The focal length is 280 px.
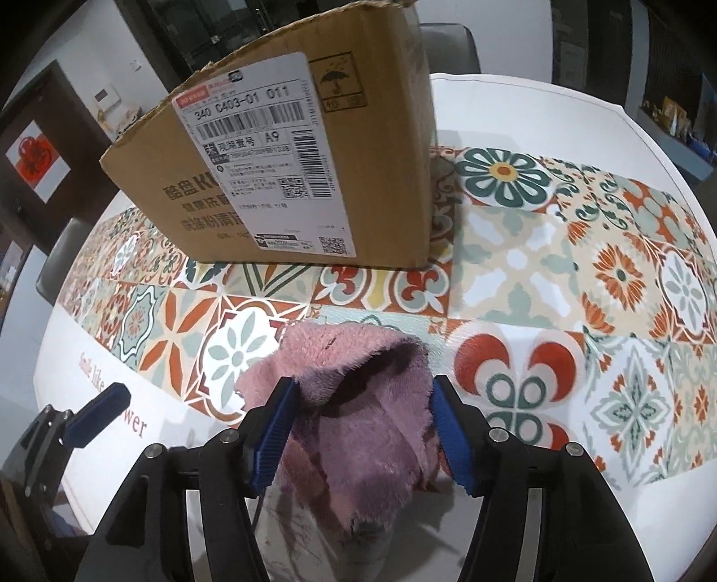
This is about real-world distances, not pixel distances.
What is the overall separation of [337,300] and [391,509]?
12.8cm

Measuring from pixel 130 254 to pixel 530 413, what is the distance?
0.52 m

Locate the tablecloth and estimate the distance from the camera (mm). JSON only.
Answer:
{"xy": [583, 291], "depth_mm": 136}

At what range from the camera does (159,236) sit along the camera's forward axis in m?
0.32

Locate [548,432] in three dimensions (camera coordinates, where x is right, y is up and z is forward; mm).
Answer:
(100, -72, 106)

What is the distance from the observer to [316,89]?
0.264ft

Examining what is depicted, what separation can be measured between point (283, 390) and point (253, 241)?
0.12 m

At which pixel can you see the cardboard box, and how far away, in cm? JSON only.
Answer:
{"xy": [290, 157], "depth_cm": 11.2}

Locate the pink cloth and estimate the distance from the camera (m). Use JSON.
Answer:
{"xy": [359, 403], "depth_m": 0.118}

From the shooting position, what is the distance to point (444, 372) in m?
0.14

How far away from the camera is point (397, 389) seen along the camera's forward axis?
11.2 centimetres

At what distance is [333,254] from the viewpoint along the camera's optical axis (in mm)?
176

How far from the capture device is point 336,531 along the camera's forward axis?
0.09 metres

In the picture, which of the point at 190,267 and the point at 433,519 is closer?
the point at 433,519

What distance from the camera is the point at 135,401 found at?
0.18m

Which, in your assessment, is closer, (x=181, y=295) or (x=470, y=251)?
(x=470, y=251)

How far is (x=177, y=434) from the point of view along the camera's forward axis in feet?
0.52

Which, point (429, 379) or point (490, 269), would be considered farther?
point (490, 269)

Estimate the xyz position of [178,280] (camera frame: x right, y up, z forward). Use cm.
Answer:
(-18.8, 1.3, 24.4)

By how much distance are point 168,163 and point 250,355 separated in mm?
138
